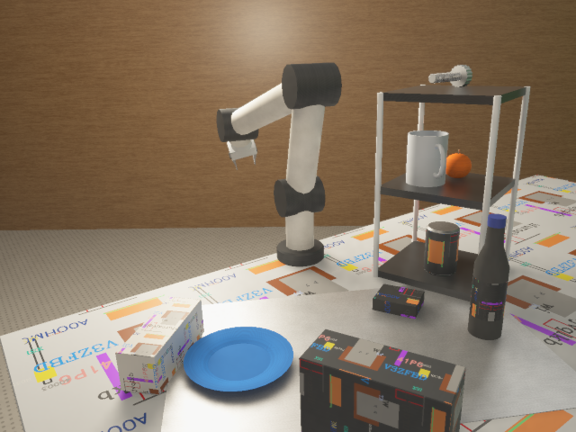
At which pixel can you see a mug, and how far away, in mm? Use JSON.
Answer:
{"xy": [427, 158], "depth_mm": 1062}

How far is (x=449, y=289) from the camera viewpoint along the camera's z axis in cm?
106.0

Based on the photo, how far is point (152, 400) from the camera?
77.4 cm

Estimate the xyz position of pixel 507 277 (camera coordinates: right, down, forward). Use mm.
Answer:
(389, 109, 869)

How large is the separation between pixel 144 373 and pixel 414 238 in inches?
31.96

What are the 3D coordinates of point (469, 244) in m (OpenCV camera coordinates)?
(0.496, 0.078, 1.341)

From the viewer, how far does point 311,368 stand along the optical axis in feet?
1.653

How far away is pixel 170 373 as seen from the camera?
2.688 ft

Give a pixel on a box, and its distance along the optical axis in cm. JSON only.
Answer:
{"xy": [159, 346], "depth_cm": 78.9}

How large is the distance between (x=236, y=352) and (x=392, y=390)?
0.471 meters

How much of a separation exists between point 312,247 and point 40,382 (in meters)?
0.677

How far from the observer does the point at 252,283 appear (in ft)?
3.797

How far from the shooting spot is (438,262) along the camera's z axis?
1108 millimetres

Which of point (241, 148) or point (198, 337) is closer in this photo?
point (198, 337)

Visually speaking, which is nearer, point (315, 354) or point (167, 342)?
point (315, 354)

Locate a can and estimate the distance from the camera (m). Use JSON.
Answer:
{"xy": [441, 248], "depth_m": 1.096}

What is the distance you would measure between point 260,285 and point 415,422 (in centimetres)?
70.8

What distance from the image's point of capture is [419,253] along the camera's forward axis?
4.094ft

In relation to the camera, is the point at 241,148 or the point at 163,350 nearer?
the point at 163,350

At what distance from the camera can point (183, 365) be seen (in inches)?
33.73
